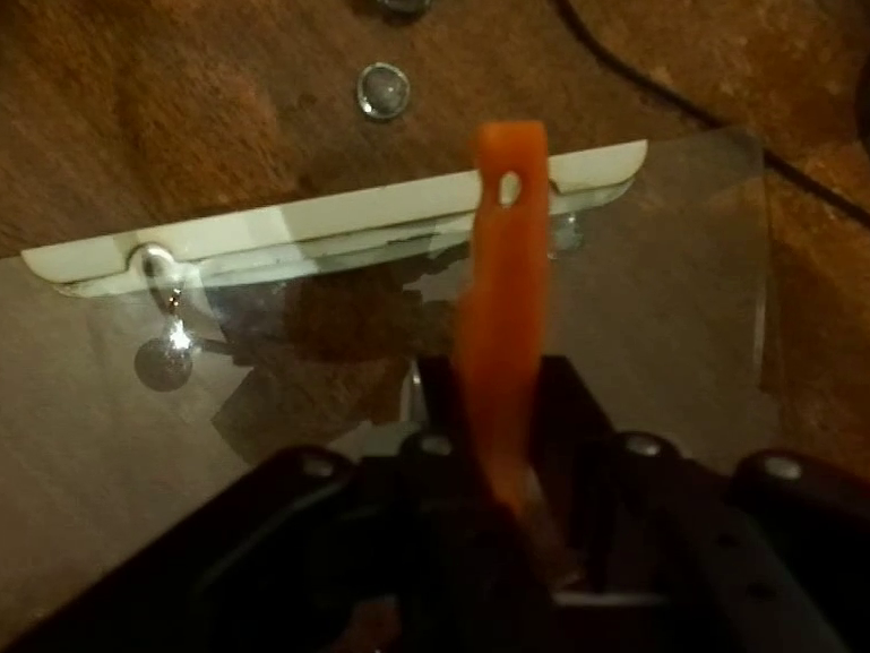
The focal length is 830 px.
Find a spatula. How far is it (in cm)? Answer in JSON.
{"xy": [511, 252], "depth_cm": 14.7}
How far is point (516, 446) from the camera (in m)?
0.158
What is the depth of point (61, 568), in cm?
29.0
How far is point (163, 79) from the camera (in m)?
0.287
